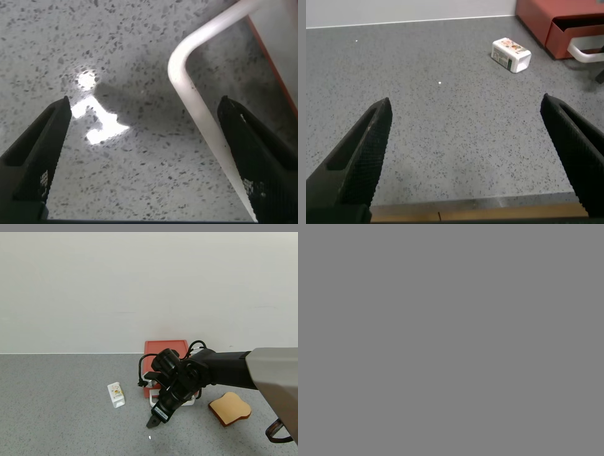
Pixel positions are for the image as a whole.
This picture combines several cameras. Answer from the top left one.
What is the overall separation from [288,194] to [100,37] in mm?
132

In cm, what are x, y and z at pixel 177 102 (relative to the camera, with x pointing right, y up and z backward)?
(2.0, 0.6, -14.8)

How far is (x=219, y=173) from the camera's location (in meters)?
0.16

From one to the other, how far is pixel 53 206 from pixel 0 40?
15.2 centimetres

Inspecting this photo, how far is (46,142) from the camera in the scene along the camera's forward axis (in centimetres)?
8.8

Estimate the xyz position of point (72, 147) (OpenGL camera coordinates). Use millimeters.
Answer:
(-65, -30, -164)

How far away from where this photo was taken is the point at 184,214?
0.17m

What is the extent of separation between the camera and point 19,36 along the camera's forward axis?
5.58 inches

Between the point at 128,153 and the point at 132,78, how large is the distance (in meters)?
0.06

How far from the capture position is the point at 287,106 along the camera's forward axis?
0.474 feet

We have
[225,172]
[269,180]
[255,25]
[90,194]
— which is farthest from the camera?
[90,194]

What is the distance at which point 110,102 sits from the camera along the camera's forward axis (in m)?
0.15

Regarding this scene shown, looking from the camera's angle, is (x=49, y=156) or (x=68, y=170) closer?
(x=49, y=156)

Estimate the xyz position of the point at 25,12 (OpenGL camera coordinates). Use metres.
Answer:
(-0.089, 0.072, -0.137)

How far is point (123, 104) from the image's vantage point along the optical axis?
0.15 metres

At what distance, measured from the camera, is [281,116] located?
14.6cm

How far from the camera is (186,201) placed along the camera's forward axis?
0.17 metres

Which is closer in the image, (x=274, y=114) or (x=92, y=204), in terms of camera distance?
(x=274, y=114)

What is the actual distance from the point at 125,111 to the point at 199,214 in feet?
0.35

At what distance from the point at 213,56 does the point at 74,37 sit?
97mm

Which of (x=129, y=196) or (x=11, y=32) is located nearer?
(x=11, y=32)

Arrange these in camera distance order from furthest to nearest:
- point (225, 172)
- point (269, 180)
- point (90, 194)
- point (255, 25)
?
point (90, 194) → point (225, 172) → point (255, 25) → point (269, 180)

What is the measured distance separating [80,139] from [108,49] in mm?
75
